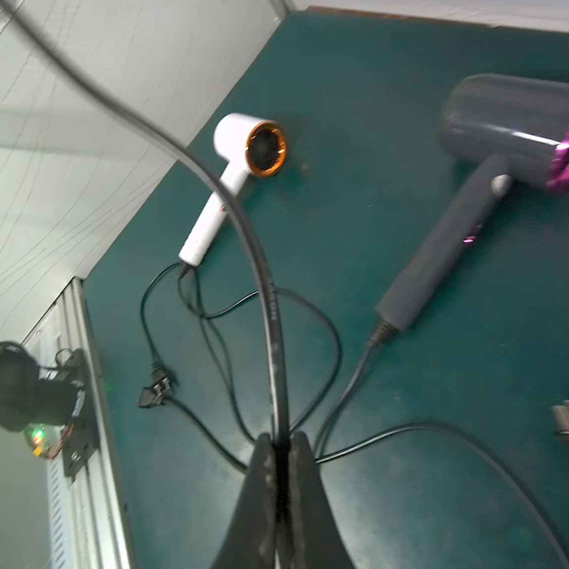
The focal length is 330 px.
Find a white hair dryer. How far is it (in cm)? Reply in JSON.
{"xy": [247, 139], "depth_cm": 48.4}
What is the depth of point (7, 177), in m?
0.620
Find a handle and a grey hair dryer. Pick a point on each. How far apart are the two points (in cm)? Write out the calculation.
Handle: pixel (412, 288), depth ≈ 30.8 cm
Grey hair dryer: pixel (525, 126), depth ≈ 27.9 cm
Difference across the image ≈ 15.1 cm
Depth difference = 30.8 − 27.9 = 2.9 cm
Total distance = √(difference across the image² + depth difference²) = √(15.1² + 2.9²) = 15.4 cm
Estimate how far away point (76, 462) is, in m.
0.498
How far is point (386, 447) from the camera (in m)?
0.294
